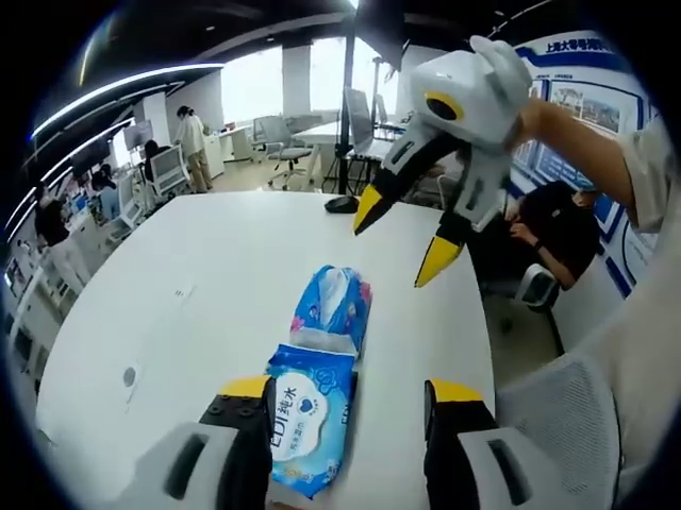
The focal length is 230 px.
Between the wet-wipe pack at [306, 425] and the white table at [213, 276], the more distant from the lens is the white table.
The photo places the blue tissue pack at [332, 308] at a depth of 289 mm.
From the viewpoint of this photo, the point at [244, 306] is 358 mm away.
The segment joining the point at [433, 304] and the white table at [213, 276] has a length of 436 mm.
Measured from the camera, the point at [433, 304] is 373 mm away.
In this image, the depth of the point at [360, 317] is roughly 313 mm.
